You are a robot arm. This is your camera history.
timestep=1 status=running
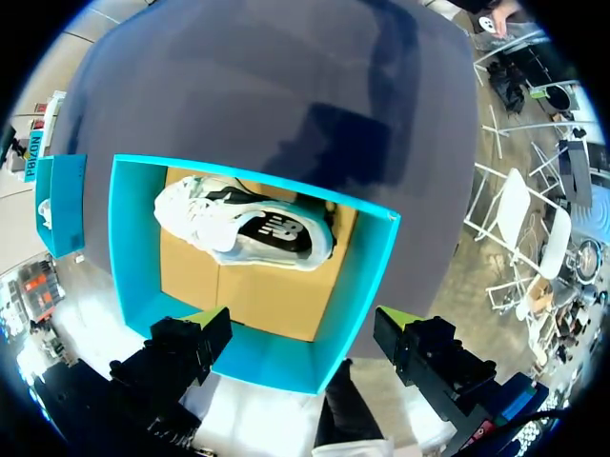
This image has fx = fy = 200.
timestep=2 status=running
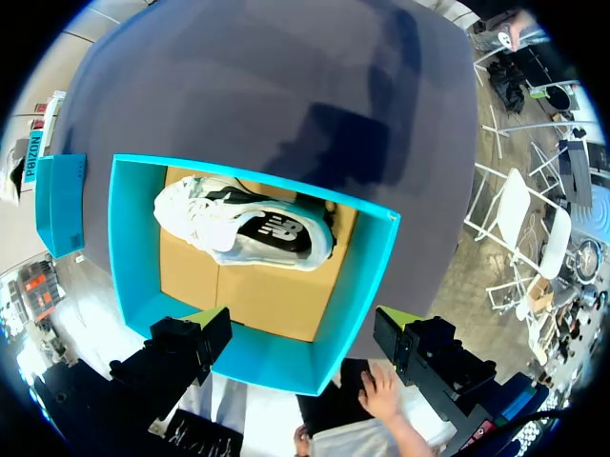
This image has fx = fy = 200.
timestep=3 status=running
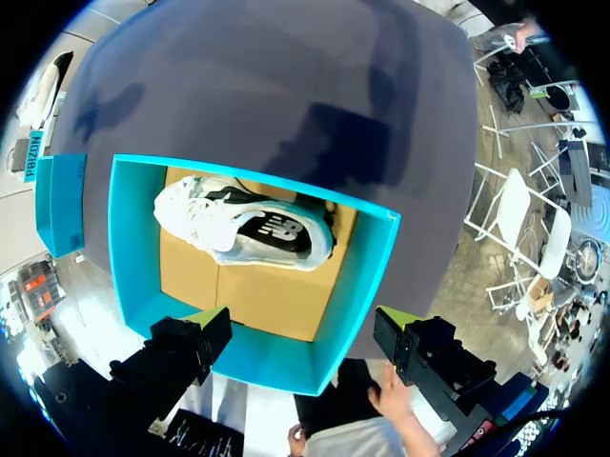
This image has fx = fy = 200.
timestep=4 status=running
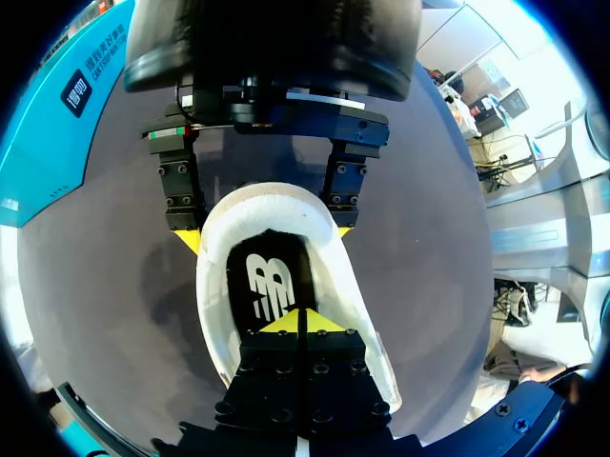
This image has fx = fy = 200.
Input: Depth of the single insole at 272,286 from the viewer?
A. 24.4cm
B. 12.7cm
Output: B
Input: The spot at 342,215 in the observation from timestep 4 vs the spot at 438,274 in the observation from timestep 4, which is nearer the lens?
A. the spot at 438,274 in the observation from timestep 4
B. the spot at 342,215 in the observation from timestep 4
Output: B
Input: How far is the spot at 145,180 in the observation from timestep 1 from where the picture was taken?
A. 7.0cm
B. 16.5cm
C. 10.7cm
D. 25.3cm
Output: D
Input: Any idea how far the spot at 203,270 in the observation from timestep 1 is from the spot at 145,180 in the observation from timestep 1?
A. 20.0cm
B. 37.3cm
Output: A
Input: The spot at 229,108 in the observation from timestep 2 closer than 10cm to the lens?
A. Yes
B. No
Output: B
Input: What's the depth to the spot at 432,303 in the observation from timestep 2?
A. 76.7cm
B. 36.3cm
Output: B
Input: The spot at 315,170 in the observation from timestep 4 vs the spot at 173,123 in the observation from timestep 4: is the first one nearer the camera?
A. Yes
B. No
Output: B
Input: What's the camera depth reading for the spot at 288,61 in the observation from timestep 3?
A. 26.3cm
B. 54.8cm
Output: A
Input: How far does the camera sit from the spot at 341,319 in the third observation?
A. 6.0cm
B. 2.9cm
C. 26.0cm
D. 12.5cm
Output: C
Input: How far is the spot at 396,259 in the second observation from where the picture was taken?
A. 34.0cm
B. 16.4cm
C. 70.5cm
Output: A
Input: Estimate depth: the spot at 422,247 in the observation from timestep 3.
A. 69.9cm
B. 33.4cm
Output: B
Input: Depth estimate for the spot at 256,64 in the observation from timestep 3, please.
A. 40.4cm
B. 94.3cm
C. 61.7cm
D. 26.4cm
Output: D
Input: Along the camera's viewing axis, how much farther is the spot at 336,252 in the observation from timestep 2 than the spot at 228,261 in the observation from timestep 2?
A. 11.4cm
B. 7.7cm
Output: A
